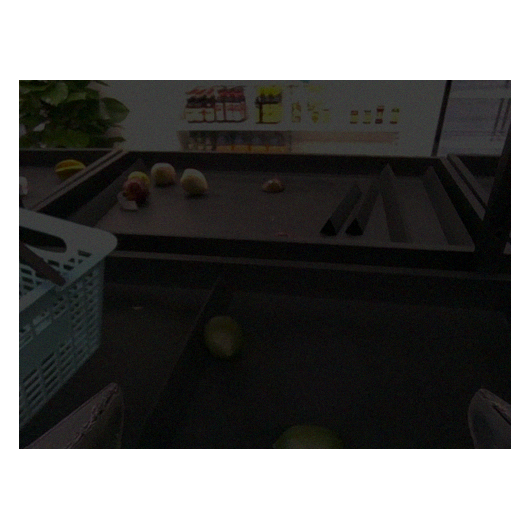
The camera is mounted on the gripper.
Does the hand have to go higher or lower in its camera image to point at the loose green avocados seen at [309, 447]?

down

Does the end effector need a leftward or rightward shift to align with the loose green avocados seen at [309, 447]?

right

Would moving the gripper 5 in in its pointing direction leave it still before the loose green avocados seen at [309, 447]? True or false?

true

